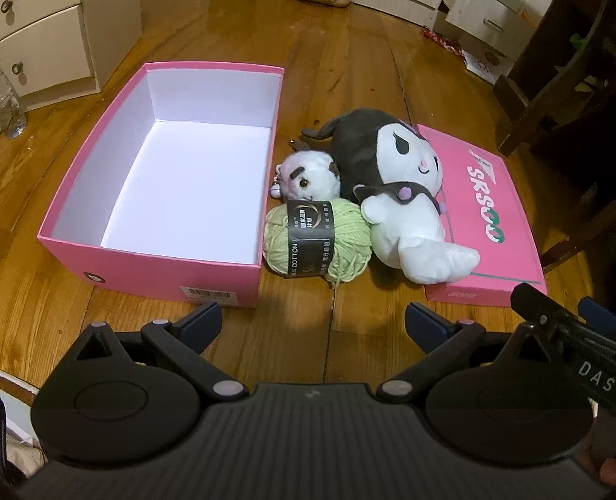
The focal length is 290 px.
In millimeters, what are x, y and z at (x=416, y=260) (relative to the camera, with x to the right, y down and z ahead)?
(97, 20, 252)

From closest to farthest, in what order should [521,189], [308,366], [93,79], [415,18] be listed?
1. [308,366]
2. [93,79]
3. [521,189]
4. [415,18]

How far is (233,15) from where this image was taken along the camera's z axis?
0.663m

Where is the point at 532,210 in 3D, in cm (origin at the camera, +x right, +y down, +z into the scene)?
(48.1, -6.0, 48.5)

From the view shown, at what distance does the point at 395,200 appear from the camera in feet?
0.917

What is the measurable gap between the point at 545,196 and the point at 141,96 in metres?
0.854

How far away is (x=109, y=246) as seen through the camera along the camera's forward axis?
0.918 ft

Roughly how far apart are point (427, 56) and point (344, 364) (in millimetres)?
979

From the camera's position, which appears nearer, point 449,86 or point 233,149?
point 233,149

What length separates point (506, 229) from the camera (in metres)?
0.356

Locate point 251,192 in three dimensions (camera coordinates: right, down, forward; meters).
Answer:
(-0.075, -0.059, 0.356)

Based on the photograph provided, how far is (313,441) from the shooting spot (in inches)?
1.73

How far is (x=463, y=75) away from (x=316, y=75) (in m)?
0.620

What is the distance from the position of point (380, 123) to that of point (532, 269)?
30.7 cm

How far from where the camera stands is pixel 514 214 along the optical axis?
0.378 metres

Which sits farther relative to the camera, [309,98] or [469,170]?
[309,98]

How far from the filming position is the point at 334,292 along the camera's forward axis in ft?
1.034

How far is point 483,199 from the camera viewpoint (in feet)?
1.232

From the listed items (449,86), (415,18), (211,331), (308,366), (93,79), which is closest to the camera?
(211,331)

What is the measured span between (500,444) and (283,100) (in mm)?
525

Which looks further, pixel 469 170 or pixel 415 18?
pixel 415 18

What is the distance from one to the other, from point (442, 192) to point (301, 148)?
0.690 ft

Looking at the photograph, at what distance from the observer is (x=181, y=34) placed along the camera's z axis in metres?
0.560
